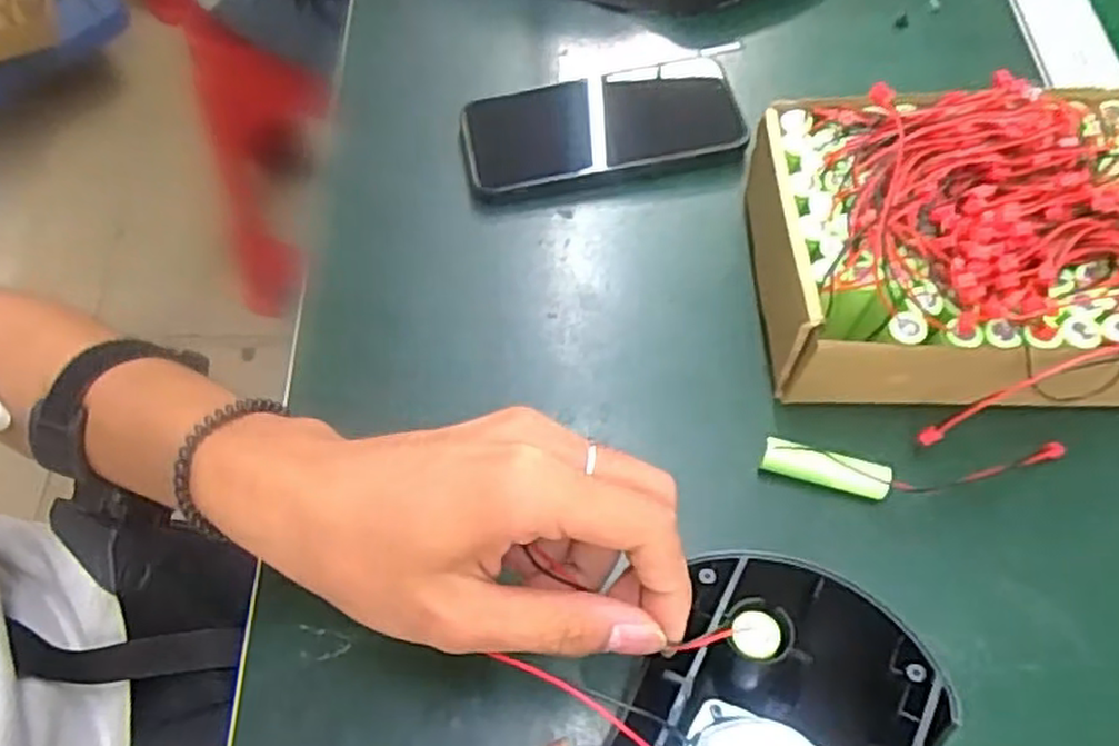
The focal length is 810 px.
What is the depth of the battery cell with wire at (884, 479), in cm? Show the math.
Endpoints: (761, 455), (1062, 458)
True size ≈ 12.4 cm
Size in the image = √((1062 - 761)² + (458 - 455)²) = 301 px
Distance from the camera = focal length × true size / size in the image = 810 × 12.4 / 301 = 33.4 cm
